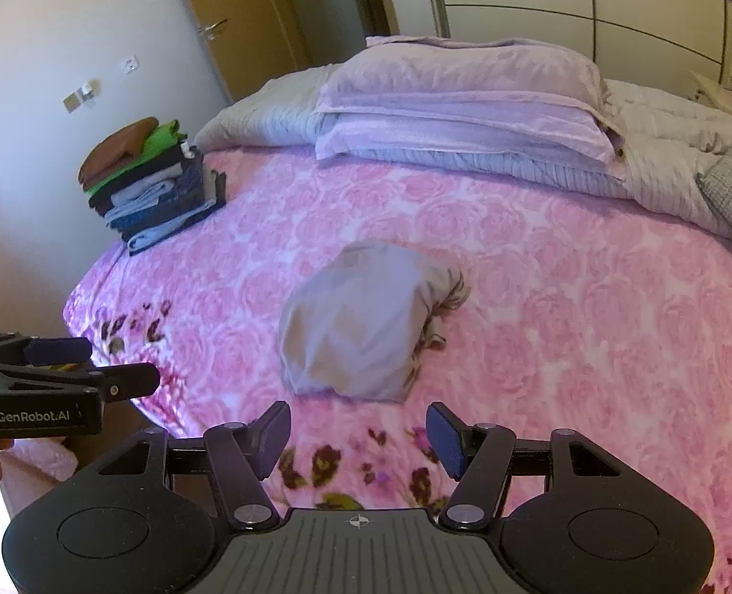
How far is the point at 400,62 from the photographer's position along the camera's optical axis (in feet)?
2.461

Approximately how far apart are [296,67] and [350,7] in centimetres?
119.2

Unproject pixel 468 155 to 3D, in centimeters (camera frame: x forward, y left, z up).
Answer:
(76.1, -23.3, 32.4)

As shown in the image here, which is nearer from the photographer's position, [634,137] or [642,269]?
[642,269]

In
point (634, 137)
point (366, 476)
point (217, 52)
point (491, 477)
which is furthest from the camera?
point (217, 52)

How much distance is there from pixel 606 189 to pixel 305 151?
84.3cm

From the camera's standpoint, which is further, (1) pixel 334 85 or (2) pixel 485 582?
(1) pixel 334 85

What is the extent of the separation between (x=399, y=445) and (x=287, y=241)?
508 millimetres

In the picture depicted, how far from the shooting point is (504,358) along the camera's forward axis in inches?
19.51

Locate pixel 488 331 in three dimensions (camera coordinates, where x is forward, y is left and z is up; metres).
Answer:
(0.532, -0.187, -0.051)

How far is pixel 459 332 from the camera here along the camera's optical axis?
54.3cm

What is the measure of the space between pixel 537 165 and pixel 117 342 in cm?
99.9

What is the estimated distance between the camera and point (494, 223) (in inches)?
26.93

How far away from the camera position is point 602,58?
5.136 ft

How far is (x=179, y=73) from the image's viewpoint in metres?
1.780

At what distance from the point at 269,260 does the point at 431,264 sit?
33.9cm

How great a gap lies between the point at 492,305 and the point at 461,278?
2.98 inches

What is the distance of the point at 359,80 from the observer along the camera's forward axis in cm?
78.9

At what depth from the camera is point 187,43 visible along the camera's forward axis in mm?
1738

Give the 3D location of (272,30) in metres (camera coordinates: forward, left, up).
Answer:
(2.222, 0.708, 2.121)

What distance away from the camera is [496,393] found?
0.463m

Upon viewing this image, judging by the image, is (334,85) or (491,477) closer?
(491,477)

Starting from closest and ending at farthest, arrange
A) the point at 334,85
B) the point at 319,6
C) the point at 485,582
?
the point at 485,582 → the point at 334,85 → the point at 319,6
